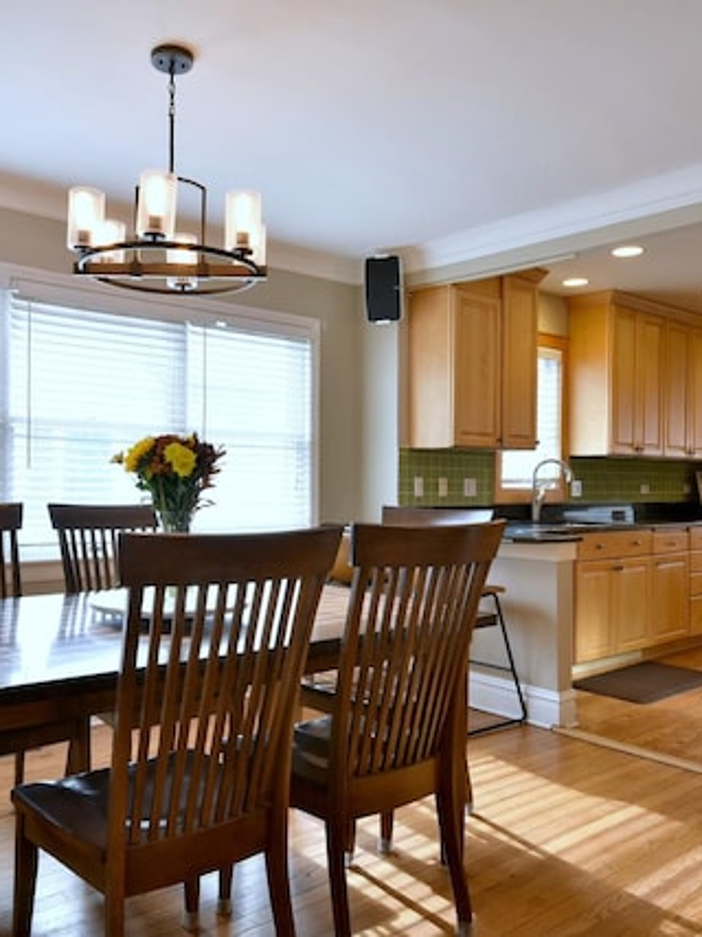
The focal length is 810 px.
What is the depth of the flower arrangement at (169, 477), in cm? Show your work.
Edges: (111, 458), (224, 458)
True size ≈ 30.2 cm
Size in pixels = 224 - 111 = 113 px
Depth = focal length * true size / size in pixels = 810 * 30.2 / 113 = 216.5 cm
